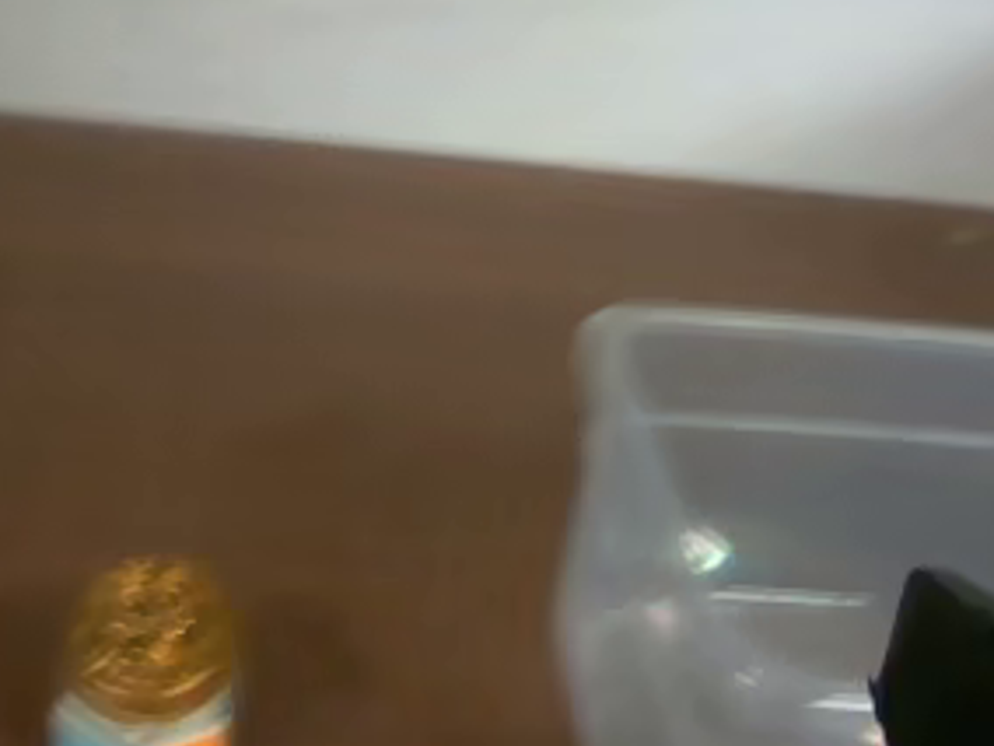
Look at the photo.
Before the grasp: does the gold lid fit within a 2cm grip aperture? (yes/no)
no
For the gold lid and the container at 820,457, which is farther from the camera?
the container
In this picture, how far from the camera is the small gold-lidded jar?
24.3cm
